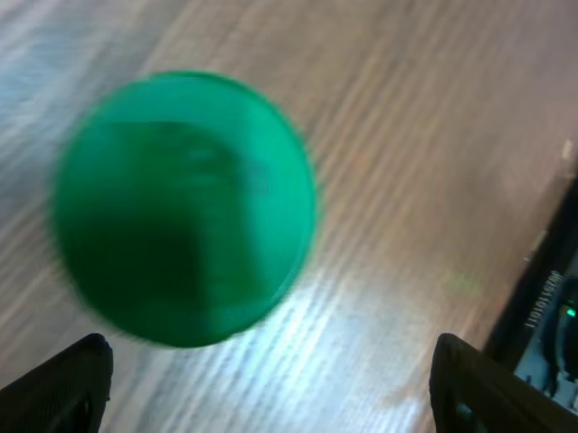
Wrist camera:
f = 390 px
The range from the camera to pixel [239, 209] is 9.5 cm.
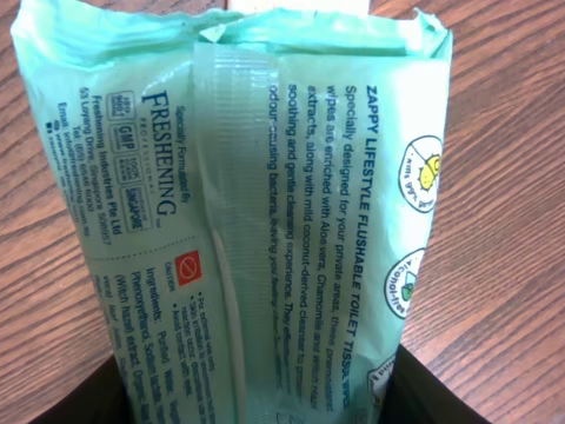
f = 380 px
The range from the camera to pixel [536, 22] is 18.8 cm.
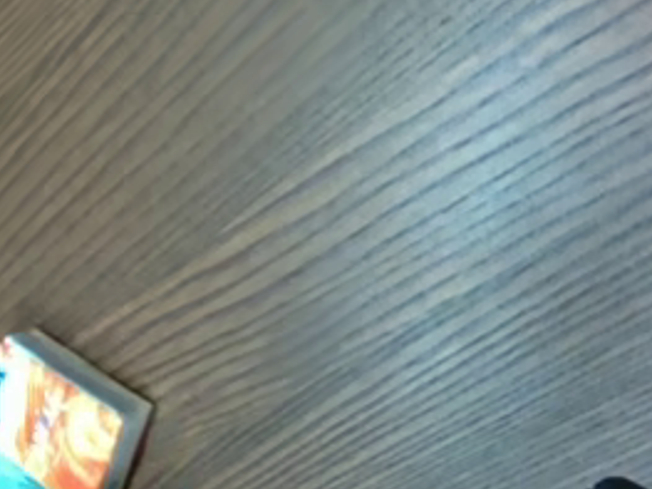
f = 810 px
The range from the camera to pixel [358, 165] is 31.8 cm.
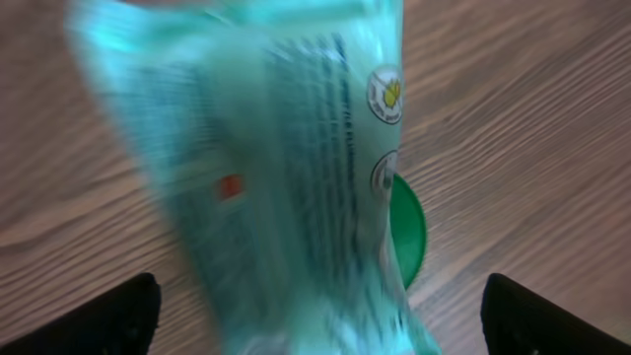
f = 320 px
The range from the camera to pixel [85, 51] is 16.5 cm.
